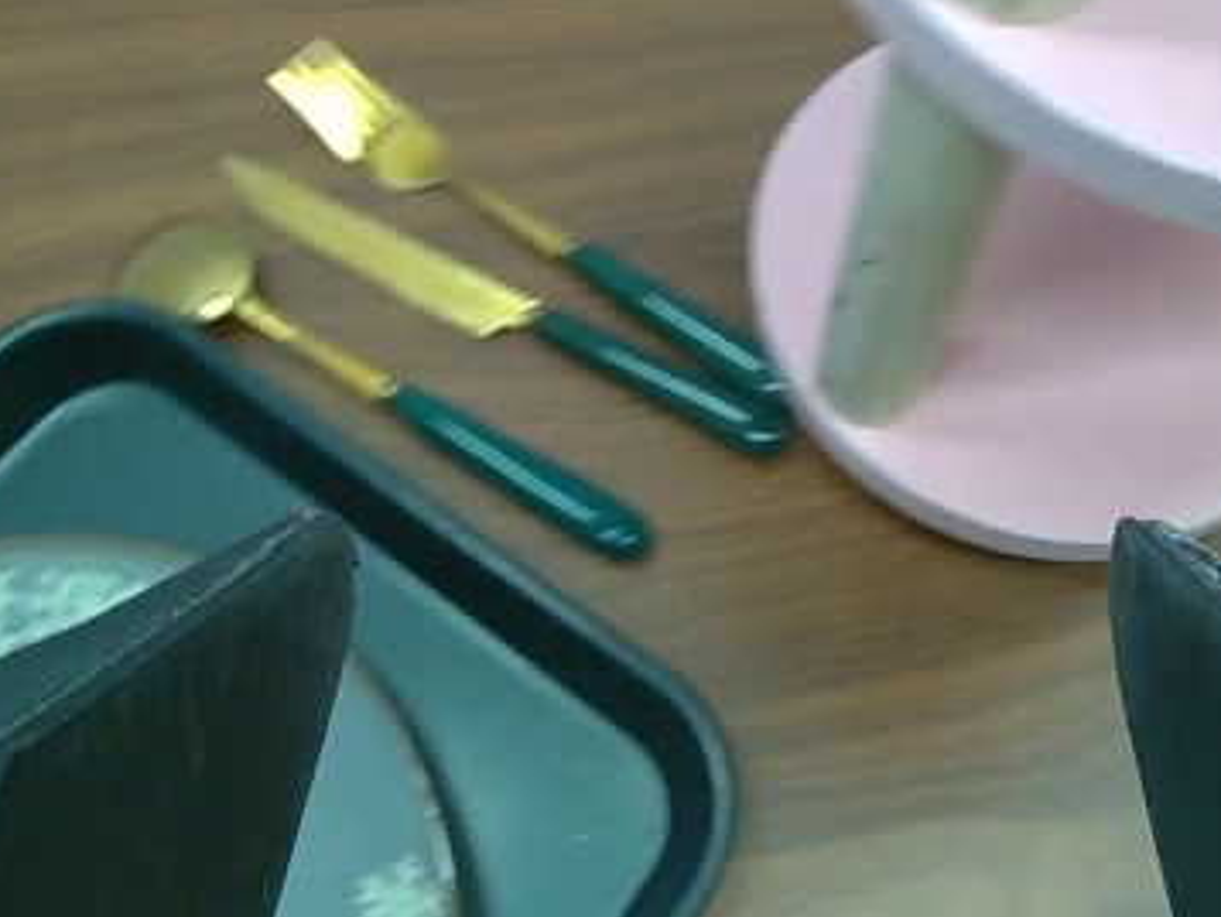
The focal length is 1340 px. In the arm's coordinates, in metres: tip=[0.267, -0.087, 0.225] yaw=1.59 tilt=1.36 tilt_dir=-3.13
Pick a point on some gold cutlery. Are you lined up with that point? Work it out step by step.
Gold cutlery: pixel (364, 124)
Going straight down, the gripper lands at: (706, 831)
Error right in the picture ≈ -0.115 m
Error up in the picture ≈ 0.212 m
Picture right, in the arm's axes = (cos(yaw), sin(yaw)) = (cos(1.59), sin(1.59)) = (-0.019, 1.000)
Picture up, in the arm's axes = (-sin(yaw), cos(yaw)) = (-1.000, -0.019)
Move = error right × picture right + error up × picture up = -0.115 × (-0.019, 1.000) + 0.212 × (-1.000, -0.019) = (-0.210, -0.119) m
Goal = tip + move = (0.267, -0.087) + (-0.210, -0.119) = (0.057, -0.206) m
Distance to move = √((-0.210)² + (-0.119)²) = 0.241 m
Lined up (within 0.02 m)? 0.241 ≥ 0.02, so no
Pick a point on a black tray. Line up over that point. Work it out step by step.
Black tray: pixel (100, 419)
Going straight down, the gripper lands at: (706, 831)
Error right in the picture ≈ -0.172 m
Error up in the picture ≈ 0.108 m
Picture right, in the arm's axes = (cos(yaw), sin(yaw)) = (cos(1.59), sin(1.59)) = (-0.019, 1.000)
Picture up, in the arm's axes = (-sin(yaw), cos(yaw)) = (-1.000, -0.019)
Move = error right × picture right + error up × picture up = -0.172 × (-0.019, 1.000) + 0.108 × (-1.000, -0.019) = (-0.105, -0.174) m
Goal = tip + move = (0.267, -0.087) + (-0.105, -0.174) = (0.162, -0.261) m
Distance to move = √((-0.105)² + (-0.174)²) = 0.203 m
Lined up already (within 0.02 m)? 0.203 ≥ 0.02, so no
